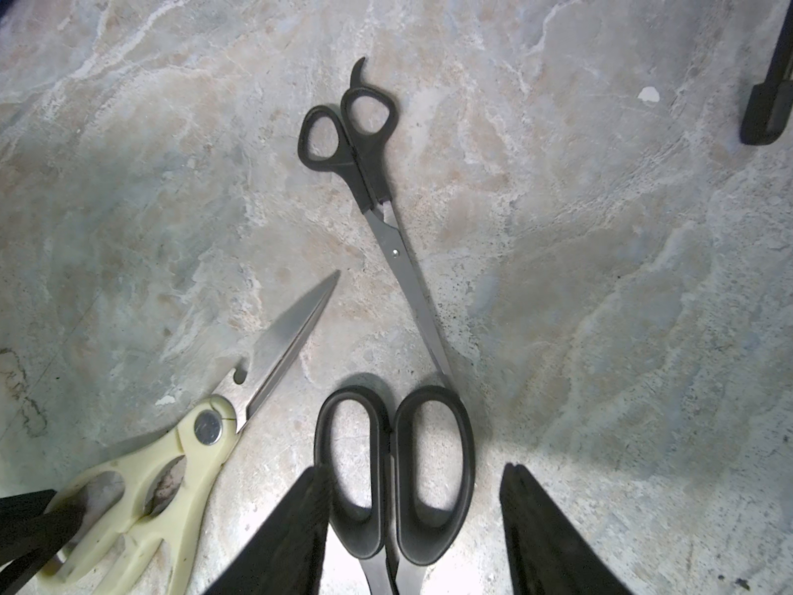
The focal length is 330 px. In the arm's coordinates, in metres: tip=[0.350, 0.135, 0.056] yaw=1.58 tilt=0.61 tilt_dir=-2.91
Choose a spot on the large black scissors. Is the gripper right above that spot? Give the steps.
Large black scissors: pixel (356, 162)
Spot straight below the gripper: (428, 431)
Gap right in the image: about -0.035 m
Gap up in the image: about 0.118 m
Image right, in the arm's axes = (cos(yaw), sin(yaw)) = (cos(1.58), sin(1.58)) = (-0.009, 1.000)
Image up, in the arm's axes = (-sin(yaw), cos(yaw)) = (-1.000, -0.009)
Move = gap right * image right + gap up * image up = -0.035 * (-0.009, 1.000) + 0.118 * (-1.000, -0.009) = (-0.118, -0.036) m
New position = tip + move = (0.350, 0.135) + (-0.118, -0.036) = (0.232, 0.099) m
Length of the move = sqrt((-0.118)^2 + (-0.036)^2) = 0.123 m
Lined up (within 0.02 m)? 0.123 >= 0.02, so no
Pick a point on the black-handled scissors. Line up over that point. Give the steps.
Black-handled scissors: pixel (359, 525)
Spot straight below the gripper: (428, 431)
Gap right in the image: about -0.030 m
Gap up in the image: about -0.038 m
Image right, in the arm's axes = (cos(yaw), sin(yaw)) = (cos(1.58), sin(1.58)) = (-0.009, 1.000)
Image up, in the arm's axes = (-sin(yaw), cos(yaw)) = (-1.000, -0.009)
Move = gap right * image right + gap up * image up = -0.030 * (-0.009, 1.000) + (-0.038) * (-1.000, -0.009) = (0.038, -0.030) m
New position = tip + move = (0.350, 0.135) + (0.038, -0.030) = (0.388, 0.105) m
Length of the move = sqrt(0.038^2 + (-0.030)^2) = 0.048 m
Lined up to begin with (within 0.02 m)? 0.048 >= 0.02, so no
